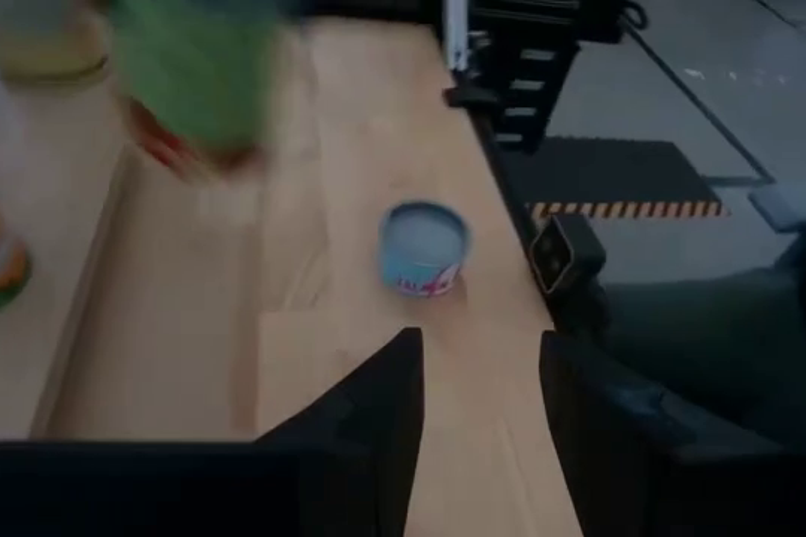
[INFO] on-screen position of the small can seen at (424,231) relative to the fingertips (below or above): above
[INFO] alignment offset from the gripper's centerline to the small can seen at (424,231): 3 cm left, 3 cm down
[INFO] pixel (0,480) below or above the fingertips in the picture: below
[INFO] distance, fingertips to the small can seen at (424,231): 24 cm
